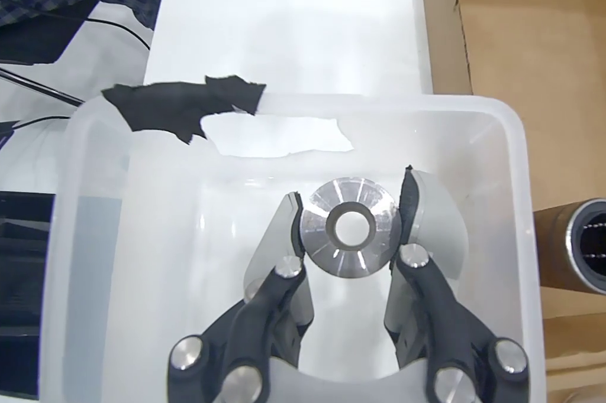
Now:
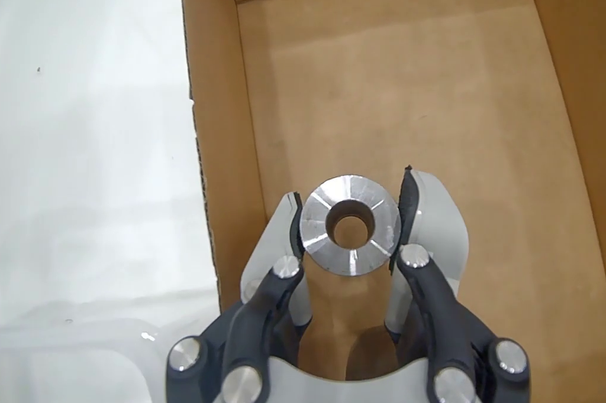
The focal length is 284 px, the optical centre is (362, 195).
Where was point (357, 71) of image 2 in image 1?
[509, 34]
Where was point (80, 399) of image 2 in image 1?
[242, 254]
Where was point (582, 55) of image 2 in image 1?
out of view
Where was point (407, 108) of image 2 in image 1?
[542, 65]
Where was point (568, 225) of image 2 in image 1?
out of view
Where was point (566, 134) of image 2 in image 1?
out of view
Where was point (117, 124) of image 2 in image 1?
[317, 33]
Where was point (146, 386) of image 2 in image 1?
hidden
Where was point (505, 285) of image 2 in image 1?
out of view
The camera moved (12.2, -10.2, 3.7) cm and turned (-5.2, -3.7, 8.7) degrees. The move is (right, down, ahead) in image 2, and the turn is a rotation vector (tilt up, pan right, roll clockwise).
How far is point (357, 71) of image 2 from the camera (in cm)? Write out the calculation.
In image 1: (509, 34)
Lens distortion: too large to triangulate
Depth: about 18.0 cm
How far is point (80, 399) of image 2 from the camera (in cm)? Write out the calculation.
In image 1: (242, 254)
Lens distortion: too large to triangulate
Depth: about 17.2 cm
